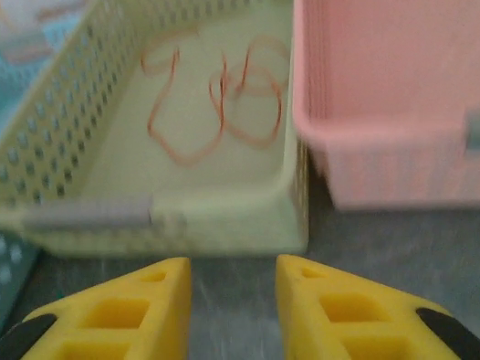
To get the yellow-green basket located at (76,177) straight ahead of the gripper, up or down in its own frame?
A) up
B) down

B

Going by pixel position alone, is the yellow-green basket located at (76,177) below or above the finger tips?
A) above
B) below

A

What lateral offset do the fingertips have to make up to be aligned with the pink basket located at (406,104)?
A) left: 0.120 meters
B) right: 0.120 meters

B

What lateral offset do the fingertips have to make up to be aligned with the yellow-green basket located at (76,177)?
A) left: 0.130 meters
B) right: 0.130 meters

A

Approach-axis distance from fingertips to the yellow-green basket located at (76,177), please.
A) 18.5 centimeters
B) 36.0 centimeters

A

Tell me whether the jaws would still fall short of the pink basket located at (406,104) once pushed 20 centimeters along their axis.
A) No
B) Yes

A

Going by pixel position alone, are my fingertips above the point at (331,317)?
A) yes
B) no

A

